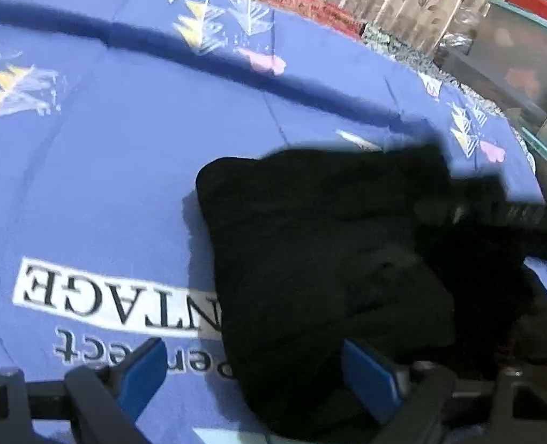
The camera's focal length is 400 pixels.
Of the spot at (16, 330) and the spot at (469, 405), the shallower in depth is the spot at (469, 405).
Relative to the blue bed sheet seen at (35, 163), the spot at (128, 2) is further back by 27.7 cm.
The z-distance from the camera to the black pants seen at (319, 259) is 20.8 cm.
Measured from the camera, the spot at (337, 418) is 17.4 cm away.
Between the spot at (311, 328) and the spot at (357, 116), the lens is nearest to the spot at (311, 328).
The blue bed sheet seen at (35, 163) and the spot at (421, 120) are 70.7 cm apart.
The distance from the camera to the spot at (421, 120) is 75.7 cm.
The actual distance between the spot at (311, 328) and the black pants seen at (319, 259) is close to 4.1 cm.
